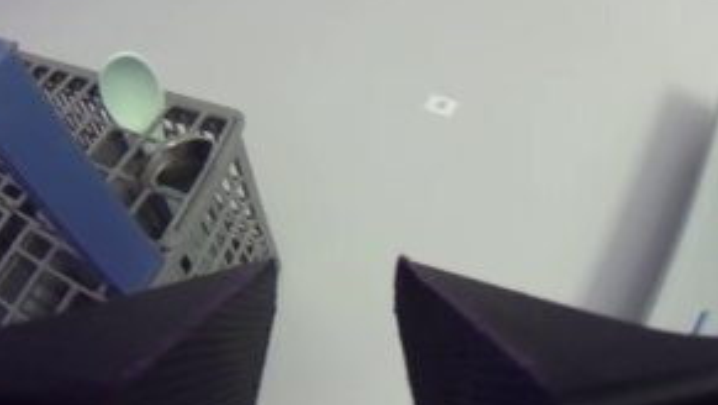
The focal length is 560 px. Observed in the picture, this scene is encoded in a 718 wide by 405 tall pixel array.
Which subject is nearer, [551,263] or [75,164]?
[75,164]

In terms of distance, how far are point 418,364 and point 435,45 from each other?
1.114 ft

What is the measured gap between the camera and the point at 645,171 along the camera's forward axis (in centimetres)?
32.0

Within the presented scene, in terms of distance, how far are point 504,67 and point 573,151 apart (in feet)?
0.278

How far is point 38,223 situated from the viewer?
0.583 feet

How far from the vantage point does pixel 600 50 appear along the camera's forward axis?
0.383 m

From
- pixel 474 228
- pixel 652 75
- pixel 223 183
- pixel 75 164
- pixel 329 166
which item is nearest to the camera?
pixel 75 164

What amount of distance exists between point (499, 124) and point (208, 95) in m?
0.201

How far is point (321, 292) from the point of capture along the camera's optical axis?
29.2 cm

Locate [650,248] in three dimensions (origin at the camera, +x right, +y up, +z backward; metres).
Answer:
(0.165, -0.030, -0.290)

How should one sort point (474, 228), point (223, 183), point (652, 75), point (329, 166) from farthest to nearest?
point (652, 75) → point (329, 166) → point (474, 228) → point (223, 183)

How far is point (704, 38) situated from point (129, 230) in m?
0.445

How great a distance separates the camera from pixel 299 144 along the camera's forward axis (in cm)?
35.1

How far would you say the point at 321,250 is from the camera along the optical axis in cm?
30.7

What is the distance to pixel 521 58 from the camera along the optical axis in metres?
0.384

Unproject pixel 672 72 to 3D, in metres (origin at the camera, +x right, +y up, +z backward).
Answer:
(0.235, 0.089, -0.365)

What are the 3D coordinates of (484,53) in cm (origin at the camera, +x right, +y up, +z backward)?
(9.2, 10.6, -38.8)

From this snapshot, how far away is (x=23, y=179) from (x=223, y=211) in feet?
0.325

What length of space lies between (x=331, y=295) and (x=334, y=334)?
0.023 metres

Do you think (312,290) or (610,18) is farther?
(610,18)

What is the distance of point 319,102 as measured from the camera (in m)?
0.371

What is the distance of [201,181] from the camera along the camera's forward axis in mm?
187

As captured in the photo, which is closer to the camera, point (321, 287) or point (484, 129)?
point (321, 287)
